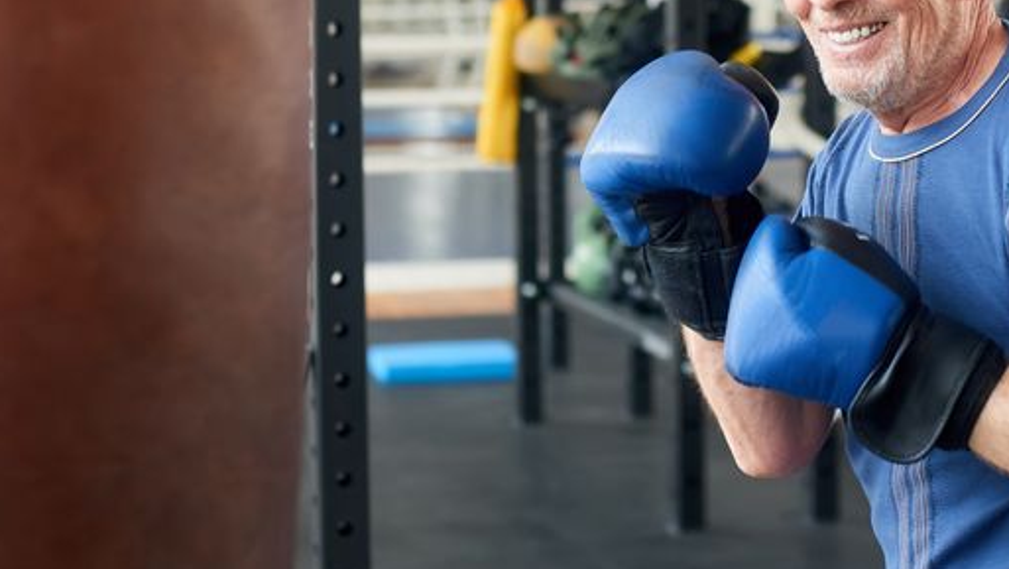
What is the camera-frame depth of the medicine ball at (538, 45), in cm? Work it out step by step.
Opposite edges: (538, 15), (538, 76)
Actual size across the line of sight ≈ 18.0 cm
Size in pixels = 76 - 15 = 61 px
Focal length ≈ 1970 px
Distance = focal length * actual size / size in pixels = 1970 * 18.0 / 61 = 581.3 cm
